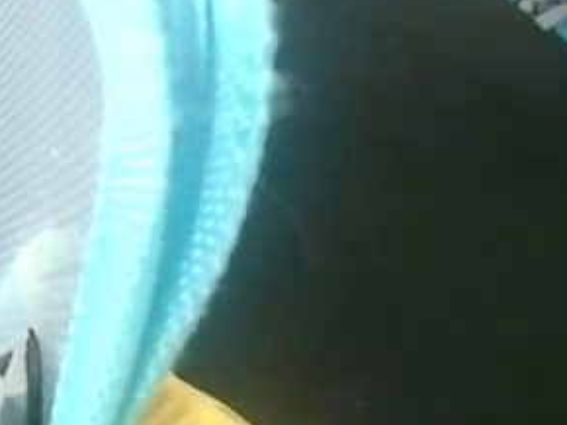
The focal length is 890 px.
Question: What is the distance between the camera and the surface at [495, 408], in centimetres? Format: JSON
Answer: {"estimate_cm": 29.1}

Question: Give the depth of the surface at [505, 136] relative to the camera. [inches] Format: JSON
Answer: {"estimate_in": 14.4}

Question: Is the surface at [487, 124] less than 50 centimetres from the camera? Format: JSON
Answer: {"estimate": true}

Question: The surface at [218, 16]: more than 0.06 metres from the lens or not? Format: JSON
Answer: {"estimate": true}

